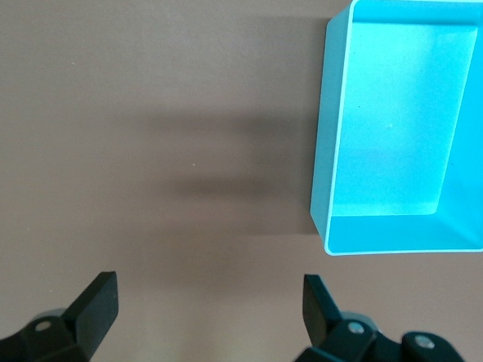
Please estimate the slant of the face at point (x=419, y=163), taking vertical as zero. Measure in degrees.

89

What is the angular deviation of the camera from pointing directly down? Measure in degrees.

20

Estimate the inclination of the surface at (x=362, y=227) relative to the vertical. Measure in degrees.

3

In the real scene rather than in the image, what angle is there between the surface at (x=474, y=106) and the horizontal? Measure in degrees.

79

